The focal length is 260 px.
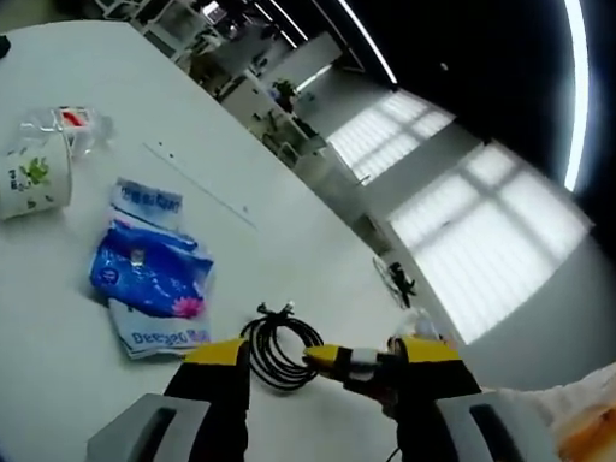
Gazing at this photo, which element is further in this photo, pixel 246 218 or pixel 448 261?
pixel 448 261

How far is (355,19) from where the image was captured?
115.98 inches

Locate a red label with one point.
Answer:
(71, 119)

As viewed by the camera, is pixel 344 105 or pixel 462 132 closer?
pixel 462 132

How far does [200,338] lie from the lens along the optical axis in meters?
0.229

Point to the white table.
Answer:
[25, 327]

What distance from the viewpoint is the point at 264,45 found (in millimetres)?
2114

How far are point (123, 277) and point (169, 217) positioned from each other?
128 mm

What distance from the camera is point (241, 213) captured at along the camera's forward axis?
51.1cm

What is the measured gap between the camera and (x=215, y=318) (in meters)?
0.289

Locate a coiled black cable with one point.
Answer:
(279, 349)

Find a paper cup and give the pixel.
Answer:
(35,177)

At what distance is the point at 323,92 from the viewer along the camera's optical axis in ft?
18.944

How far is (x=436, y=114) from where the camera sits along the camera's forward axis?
10.800ft

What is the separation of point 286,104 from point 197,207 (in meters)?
3.456

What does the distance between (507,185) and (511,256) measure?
0.853 meters

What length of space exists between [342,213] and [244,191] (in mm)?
1288

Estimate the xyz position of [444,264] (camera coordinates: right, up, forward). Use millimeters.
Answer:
(1361, -335, 2272)

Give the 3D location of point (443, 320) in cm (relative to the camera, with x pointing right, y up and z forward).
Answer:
(123.2, -83.1, 199.6)

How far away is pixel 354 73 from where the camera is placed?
5523 mm

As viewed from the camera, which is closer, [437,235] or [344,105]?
[437,235]

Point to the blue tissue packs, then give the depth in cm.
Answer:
[152,285], 21.6 cm
